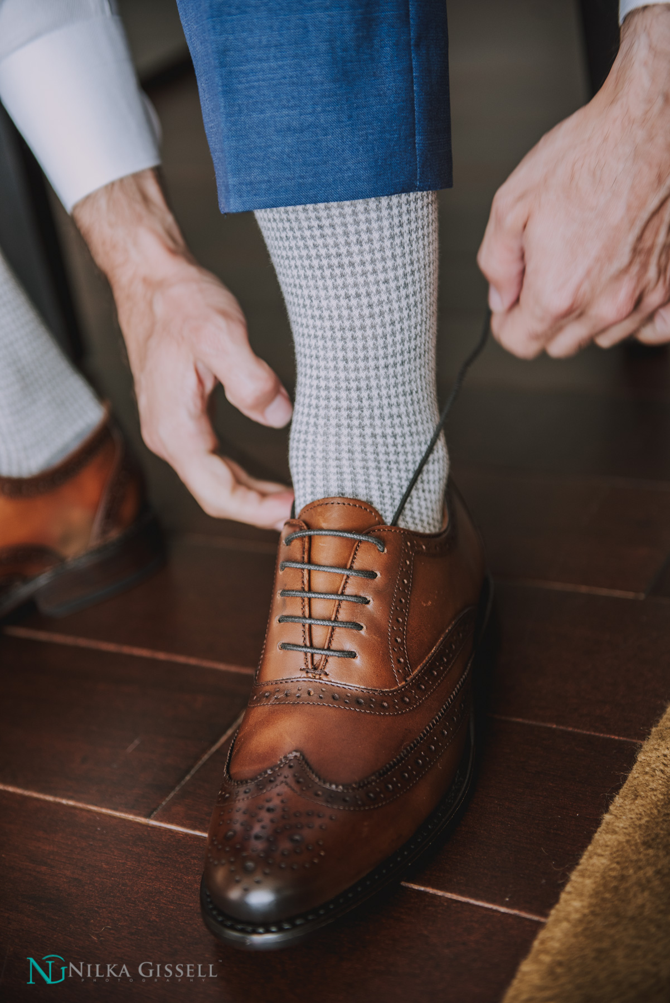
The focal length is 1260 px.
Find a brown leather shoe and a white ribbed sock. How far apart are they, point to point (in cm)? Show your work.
Brown leather shoe: pixel (349, 723), depth ≈ 55.0 cm
White ribbed sock: pixel (364, 348), depth ≈ 59.2 cm
Offset in the image plane ≈ 16.9 cm
Depth offset = 59.2 − 55.0 = 4.2 cm
Distance = √(offset in the image plane² + depth offset²) = √(16.9² + 4.2²) = 17.4 cm
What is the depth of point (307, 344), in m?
0.604
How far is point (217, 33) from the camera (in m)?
0.518
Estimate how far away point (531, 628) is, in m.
0.698
